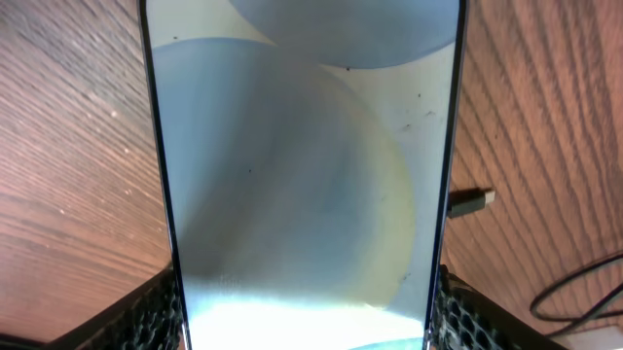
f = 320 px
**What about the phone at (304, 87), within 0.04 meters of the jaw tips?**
No.

